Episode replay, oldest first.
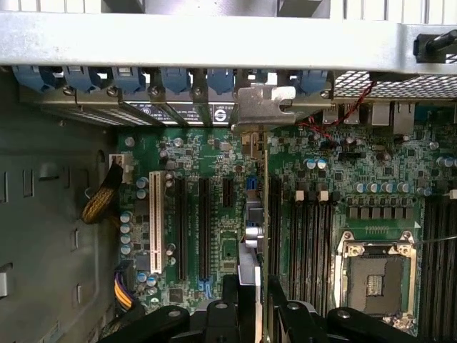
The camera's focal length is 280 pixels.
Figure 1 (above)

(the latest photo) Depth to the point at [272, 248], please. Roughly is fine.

0.25 m.

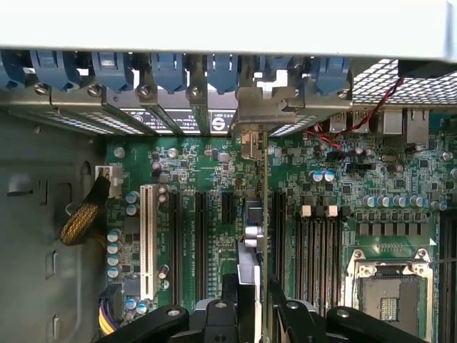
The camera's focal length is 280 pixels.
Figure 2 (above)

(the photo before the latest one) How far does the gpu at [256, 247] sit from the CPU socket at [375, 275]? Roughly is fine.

0.18 m.

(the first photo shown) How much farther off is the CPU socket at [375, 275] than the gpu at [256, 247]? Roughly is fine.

0.12 m.

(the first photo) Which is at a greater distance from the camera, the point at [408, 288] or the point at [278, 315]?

The point at [408, 288].

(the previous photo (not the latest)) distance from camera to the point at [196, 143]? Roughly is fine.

0.24 m.

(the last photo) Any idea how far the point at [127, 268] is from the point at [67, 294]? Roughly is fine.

0.05 m.

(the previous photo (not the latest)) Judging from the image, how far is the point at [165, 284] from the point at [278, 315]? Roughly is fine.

0.18 m.

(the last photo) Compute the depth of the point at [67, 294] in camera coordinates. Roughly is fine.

0.18 m.

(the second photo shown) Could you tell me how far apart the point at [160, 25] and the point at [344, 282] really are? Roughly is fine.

0.23 m.

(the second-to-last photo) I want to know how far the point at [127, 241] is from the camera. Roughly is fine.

0.24 m.

